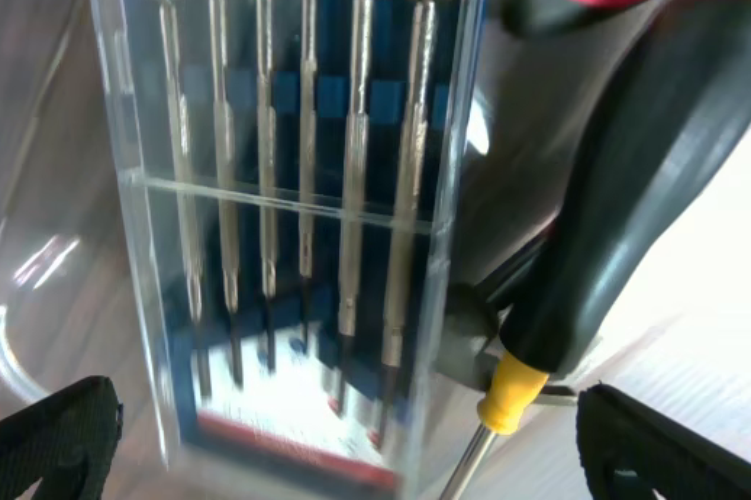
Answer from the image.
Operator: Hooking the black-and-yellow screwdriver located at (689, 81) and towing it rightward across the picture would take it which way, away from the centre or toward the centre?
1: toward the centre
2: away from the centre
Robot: 2: away from the centre
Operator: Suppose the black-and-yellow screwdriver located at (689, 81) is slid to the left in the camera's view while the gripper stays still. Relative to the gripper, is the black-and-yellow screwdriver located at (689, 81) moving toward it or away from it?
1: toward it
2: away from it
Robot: 1: toward it
